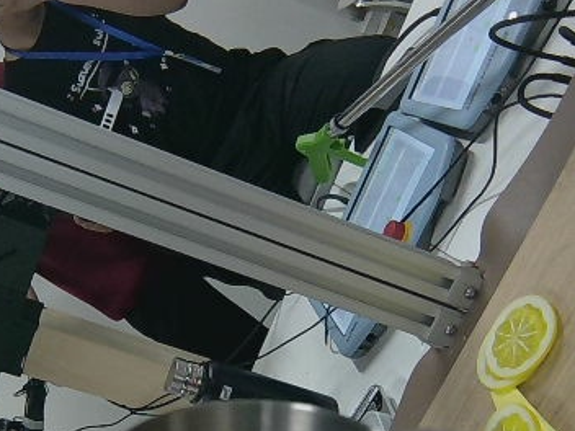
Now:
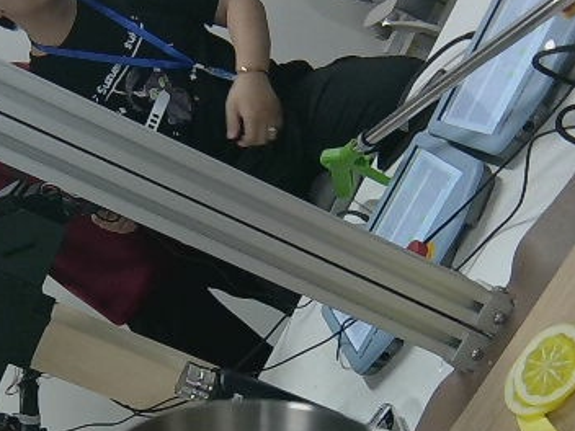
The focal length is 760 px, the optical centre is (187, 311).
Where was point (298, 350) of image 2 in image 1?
[288, 336]
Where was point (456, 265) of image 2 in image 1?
[435, 241]
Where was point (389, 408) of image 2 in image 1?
[378, 390]
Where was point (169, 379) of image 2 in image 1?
[159, 376]
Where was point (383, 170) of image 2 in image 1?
[360, 152]
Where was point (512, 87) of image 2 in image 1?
[478, 60]
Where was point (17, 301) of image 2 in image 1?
[3, 308]
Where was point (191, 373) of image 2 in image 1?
[179, 368]
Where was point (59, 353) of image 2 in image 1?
[49, 358]
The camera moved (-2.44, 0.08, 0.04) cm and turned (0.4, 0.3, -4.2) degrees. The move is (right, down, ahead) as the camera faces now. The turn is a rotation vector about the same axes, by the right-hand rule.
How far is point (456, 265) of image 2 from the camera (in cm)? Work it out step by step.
In image 1: (435, 241)
Lens distortion: small
Without the rotation = (435, 241) rotated by (-0.4, -0.3, 4.2) degrees = (435, 265)
Shift in x = 435 - 456 = -21 px
Pixels from centre = 435 - 187 = 248 px
Depth = (focal length * move right - pixels from centre * move ahead) / shift = (760 * (-2.44) - 248 * 0.04) / (-21) = (-1854.4 - 9.92) / (-21) = -1864.32 / (-21) = 88.8 cm
